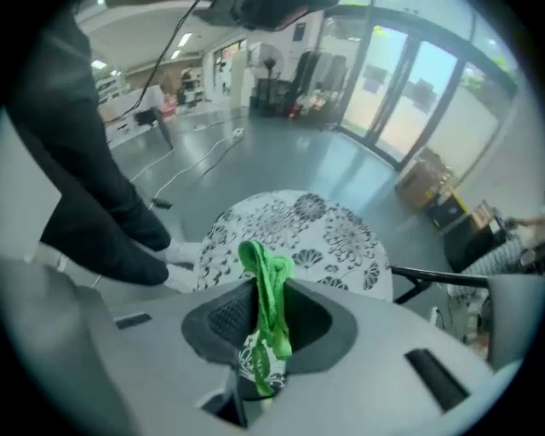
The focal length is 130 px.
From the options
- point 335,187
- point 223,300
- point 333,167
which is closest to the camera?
point 223,300

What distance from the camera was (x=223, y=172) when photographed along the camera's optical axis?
100.9 cm

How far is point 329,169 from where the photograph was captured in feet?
4.254

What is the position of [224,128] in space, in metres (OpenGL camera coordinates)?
(-0.702, 1.303, -1.617)

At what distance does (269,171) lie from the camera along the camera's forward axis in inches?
43.53

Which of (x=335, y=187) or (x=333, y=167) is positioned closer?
(x=335, y=187)

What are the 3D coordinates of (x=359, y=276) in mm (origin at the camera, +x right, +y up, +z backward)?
(182, -125, -221)

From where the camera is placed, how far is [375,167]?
1584mm

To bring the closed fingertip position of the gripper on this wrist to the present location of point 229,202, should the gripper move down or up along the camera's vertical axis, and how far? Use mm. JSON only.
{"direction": "up", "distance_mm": 148}

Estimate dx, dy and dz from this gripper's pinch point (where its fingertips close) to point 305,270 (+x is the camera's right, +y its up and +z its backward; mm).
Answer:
(70, -49, -121)

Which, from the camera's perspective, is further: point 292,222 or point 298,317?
point 292,222

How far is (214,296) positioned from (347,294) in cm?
8.7

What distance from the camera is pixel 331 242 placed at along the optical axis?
265 millimetres

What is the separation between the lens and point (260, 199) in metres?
0.303

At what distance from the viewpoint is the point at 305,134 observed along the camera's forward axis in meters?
1.835

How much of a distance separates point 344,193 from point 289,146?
87.7cm

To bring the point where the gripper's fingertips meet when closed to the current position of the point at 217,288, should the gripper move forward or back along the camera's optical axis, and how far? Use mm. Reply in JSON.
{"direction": "back", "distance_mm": 26}

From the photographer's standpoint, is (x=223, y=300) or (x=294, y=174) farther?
(x=294, y=174)

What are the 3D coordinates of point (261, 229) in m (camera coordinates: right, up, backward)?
(-0.022, -0.027, -0.260)

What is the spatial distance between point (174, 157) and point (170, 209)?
734mm

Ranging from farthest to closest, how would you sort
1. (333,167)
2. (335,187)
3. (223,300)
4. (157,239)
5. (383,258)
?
(333,167) > (335,187) > (157,239) > (383,258) > (223,300)

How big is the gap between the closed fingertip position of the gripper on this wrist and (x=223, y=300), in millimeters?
45

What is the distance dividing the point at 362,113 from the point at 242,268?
9.824ft

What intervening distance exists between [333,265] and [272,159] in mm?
1203

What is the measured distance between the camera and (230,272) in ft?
0.638

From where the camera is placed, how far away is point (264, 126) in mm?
1807

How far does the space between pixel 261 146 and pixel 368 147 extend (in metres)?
2.074
